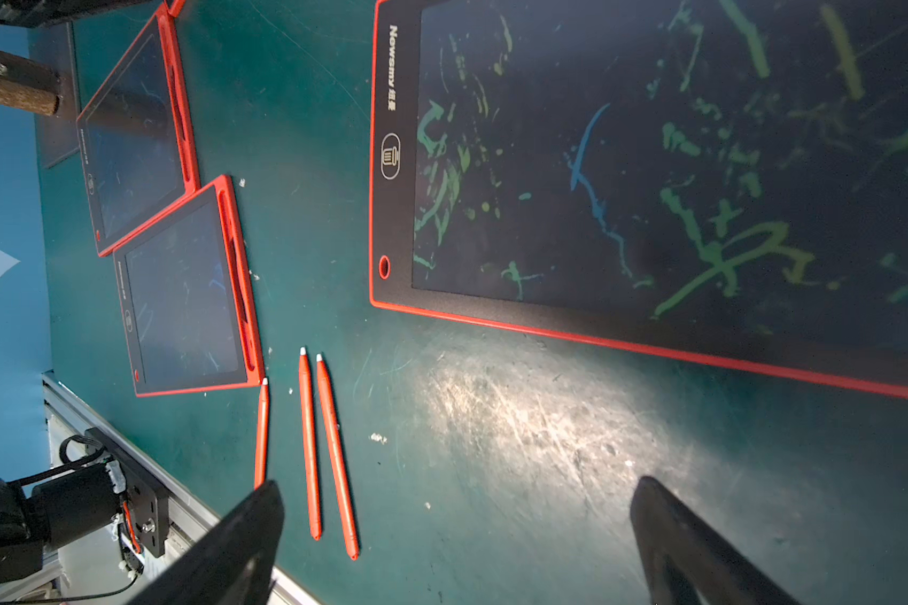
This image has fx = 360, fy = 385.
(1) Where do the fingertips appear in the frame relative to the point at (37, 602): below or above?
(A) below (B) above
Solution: B
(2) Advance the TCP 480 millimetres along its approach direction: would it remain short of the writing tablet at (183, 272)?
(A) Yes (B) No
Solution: B
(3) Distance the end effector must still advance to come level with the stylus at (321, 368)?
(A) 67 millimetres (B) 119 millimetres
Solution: B
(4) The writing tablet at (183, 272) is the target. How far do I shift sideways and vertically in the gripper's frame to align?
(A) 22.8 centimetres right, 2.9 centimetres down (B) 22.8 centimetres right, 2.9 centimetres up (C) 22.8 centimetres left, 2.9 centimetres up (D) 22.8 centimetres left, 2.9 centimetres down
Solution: D
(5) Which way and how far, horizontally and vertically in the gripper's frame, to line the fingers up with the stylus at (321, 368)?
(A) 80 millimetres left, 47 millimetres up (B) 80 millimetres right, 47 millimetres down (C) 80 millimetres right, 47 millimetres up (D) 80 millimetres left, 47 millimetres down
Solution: D
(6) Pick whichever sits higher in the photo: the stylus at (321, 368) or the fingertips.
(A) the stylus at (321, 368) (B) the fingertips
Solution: A
